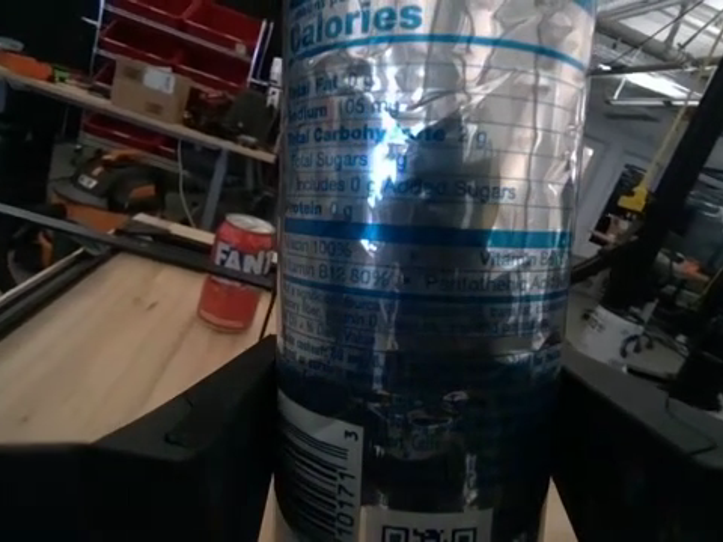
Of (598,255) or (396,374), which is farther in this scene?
(598,255)

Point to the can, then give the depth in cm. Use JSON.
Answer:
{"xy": [428, 256], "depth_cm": 6.9}

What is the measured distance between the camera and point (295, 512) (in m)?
0.08

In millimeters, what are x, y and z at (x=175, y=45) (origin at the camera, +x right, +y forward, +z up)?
(-1345, 3547, 1631)

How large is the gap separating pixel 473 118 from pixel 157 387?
42.0 cm

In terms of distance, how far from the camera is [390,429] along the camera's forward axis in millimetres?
72

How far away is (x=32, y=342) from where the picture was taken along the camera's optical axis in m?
0.42

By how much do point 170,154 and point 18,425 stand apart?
9.179ft

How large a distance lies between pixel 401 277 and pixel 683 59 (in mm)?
5619

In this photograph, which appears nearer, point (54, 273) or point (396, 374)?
point (396, 374)

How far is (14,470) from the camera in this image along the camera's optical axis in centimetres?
3.4

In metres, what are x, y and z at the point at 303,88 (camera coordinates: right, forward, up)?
(-0.009, 0.077, 0.029)

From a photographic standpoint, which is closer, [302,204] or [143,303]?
[302,204]

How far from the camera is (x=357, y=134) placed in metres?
0.07

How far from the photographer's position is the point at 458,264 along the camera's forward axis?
7.0cm

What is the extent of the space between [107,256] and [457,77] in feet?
2.17

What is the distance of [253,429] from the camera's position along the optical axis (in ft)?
0.24

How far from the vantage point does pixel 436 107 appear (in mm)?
68
